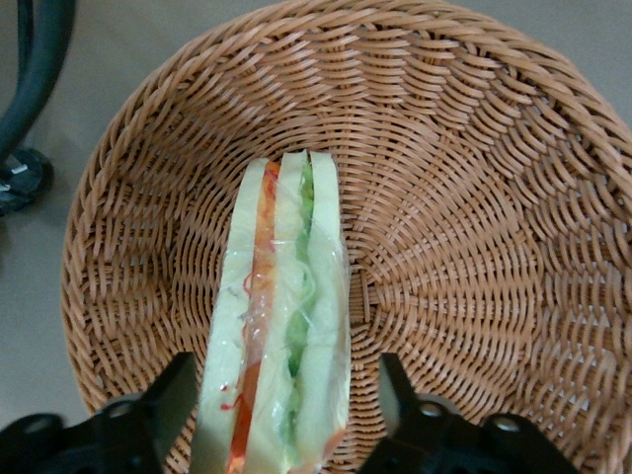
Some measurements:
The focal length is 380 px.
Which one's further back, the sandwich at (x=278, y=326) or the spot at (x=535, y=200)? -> The spot at (x=535, y=200).
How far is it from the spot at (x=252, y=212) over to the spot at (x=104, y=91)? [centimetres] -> 15.7 cm.
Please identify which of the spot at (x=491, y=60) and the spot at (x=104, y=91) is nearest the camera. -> The spot at (x=491, y=60).
